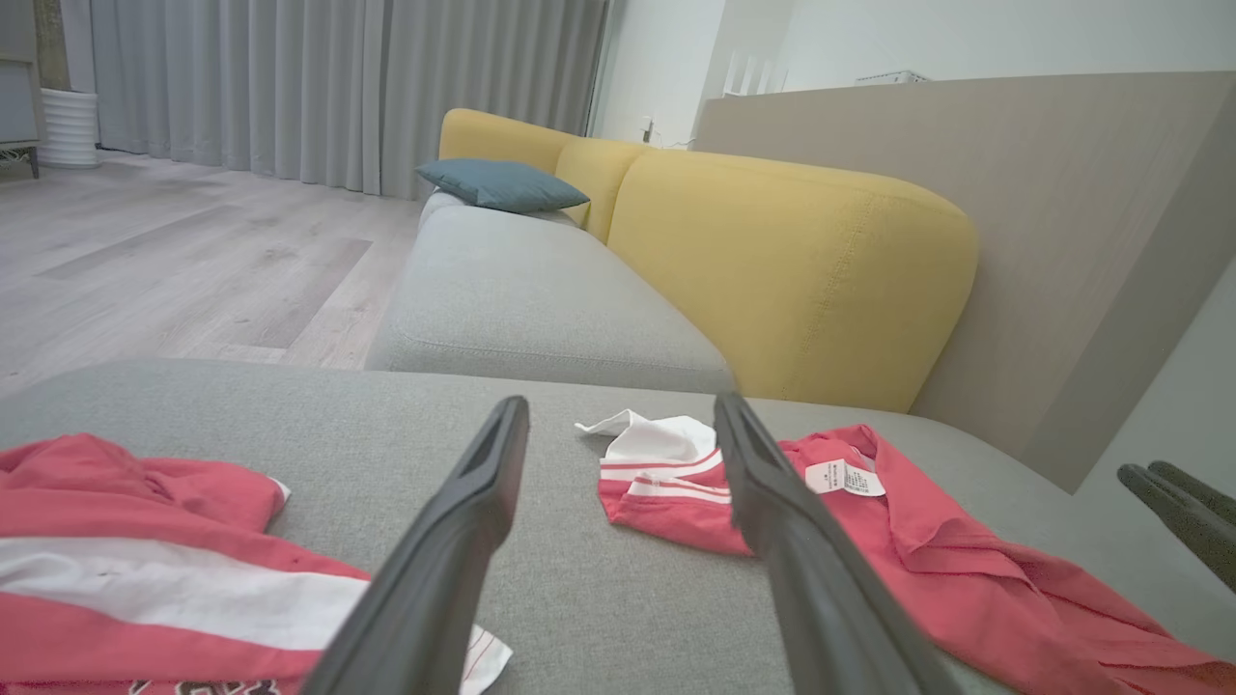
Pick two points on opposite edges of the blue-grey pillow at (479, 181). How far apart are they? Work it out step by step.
Real size ≈ 63.3 cm
Opposite edges: (418, 173), (587, 197)
Apparent size = √((587 - 418)² + (197 - 173)²) = 171 px
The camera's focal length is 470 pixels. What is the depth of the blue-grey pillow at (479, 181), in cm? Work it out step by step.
Distance = focal length × real size / apparent size = 470 × 63.3 / 171 = 174.0 cm
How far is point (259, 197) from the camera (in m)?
2.474
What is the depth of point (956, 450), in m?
0.582
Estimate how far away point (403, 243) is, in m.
2.253
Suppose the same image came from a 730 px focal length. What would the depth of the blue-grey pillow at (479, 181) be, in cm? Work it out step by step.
Distance = focal length × real size / apparent size = 730 × 63.3 / 171 = 270.2 cm
